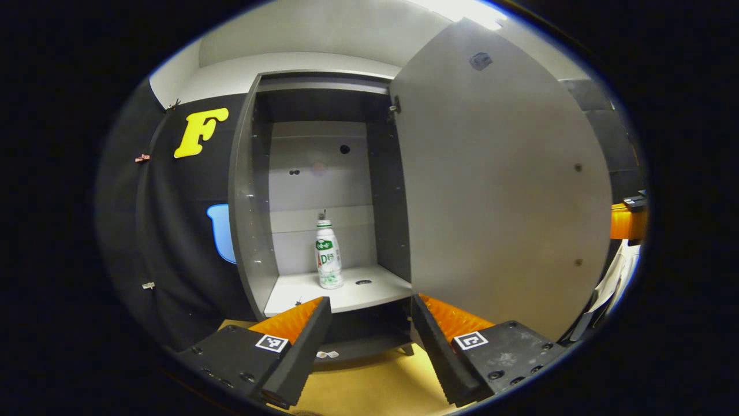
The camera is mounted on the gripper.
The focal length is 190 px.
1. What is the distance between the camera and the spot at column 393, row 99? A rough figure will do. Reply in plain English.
The distance from the camera to the spot at column 393, row 99 is 16 inches.
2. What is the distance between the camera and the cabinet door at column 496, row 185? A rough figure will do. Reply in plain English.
The distance from the camera to the cabinet door at column 496, row 185 is 8 inches.
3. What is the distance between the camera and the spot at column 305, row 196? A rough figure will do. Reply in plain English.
The distance from the camera to the spot at column 305, row 196 is 24 inches.
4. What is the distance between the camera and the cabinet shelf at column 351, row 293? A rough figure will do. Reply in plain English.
The distance from the camera to the cabinet shelf at column 351, row 293 is 16 inches.
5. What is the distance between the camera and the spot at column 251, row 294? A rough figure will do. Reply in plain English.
The distance from the camera to the spot at column 251, row 294 is 11 inches.
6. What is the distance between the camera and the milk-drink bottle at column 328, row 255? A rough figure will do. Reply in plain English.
The distance from the camera to the milk-drink bottle at column 328, row 255 is 18 inches.
